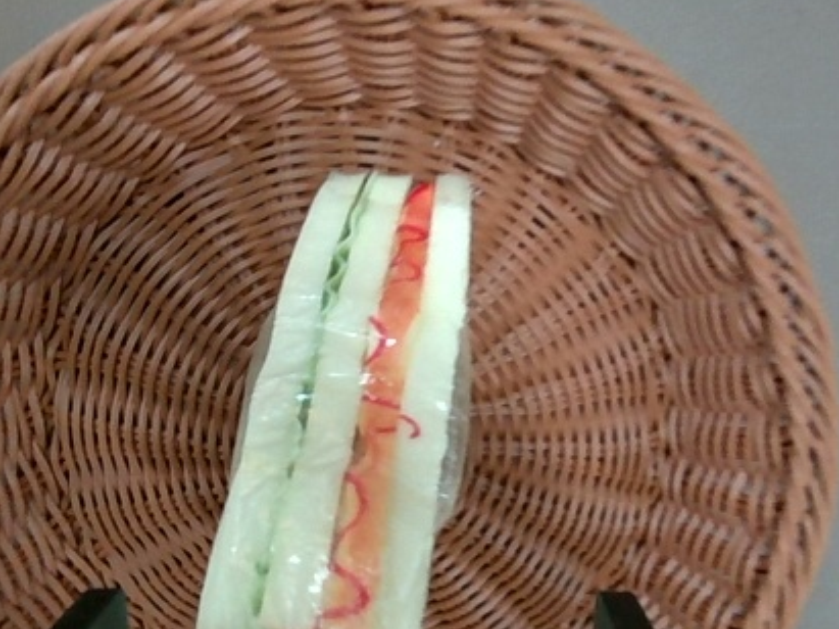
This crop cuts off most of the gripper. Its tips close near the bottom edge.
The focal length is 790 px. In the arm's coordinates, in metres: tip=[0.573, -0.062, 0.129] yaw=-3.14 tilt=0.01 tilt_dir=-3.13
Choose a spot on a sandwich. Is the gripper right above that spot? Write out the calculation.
Sandwich: at (350, 464)
Spot straight below the gripper: (370, 581)
Offset right in the picture: about -0.005 m
Offset up in the picture: about 0.021 m
Picture right, in the arm's axes = (cos(yaw), sin(yaw)) = (cos(-3.14), sin(-3.14)) = (-1.000, -0.002)
Picture up, in the arm's axes = (-sin(yaw), cos(yaw)) = (0.002, -1.000)
Move = offset right * picture right + offset up * picture up = -0.005 * (-1.000, -0.002) + 0.021 * (0.002, -1.000) = (0.005, -0.021) m
Target = tip + move = (0.573, -0.062) + (0.005, -0.021) = (0.578, -0.083) m
Distance to move = sqrt(0.005^2 + (-0.021)^2) = 0.022 m
Lined up (within 0.02 m)? 0.022 >= 0.02, so no
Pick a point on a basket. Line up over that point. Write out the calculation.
Basket: at (31, 358)
Spot straight below the gripper: (370, 581)
Offset right in the picture: about -0.121 m
Offset up in the picture: about 0.032 m
Picture right, in the arm's axes = (cos(yaw), sin(yaw)) = (cos(-3.14), sin(-3.14)) = (-1.000, -0.002)
Picture up, in the arm's axes = (-sin(yaw), cos(yaw)) = (0.002, -1.000)
Move = offset right * picture right + offset up * picture up = -0.121 * (-1.000, -0.002) + 0.032 * (0.002, -1.000) = (0.121, -0.032) m
Target = tip + move = (0.573, -0.062) + (0.121, -0.032) = (0.694, -0.094) m
Distance to move = sqrt(0.121^2 + (-0.032)^2) = 0.125 m
Lined up already (within 0.02 m)? 0.125 >= 0.02, so no
